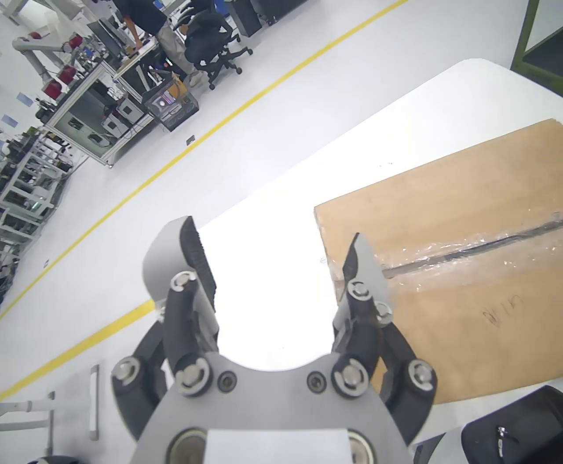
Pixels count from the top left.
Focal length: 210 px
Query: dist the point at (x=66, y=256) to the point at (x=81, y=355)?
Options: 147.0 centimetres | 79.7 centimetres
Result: 147.0 centimetres
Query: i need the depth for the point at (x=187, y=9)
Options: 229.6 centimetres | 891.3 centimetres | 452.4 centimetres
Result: 229.6 centimetres
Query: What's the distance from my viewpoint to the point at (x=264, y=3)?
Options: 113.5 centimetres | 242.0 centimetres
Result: 242.0 centimetres
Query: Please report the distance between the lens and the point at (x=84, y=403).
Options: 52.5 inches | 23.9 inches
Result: 52.5 inches
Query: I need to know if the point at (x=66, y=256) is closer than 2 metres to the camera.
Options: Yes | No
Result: No
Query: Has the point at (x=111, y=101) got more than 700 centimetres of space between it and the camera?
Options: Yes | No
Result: No
